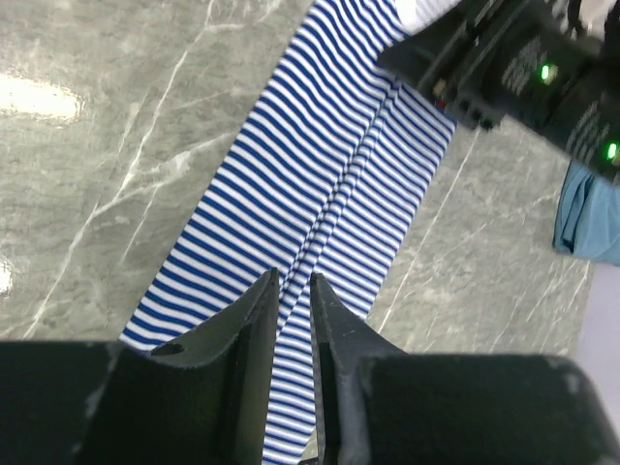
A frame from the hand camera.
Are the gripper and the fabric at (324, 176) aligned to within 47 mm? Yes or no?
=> no
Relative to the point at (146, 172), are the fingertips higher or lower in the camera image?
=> lower
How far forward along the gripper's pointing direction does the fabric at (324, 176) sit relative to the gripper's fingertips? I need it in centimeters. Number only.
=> 15.8
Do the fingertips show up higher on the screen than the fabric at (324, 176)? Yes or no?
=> no
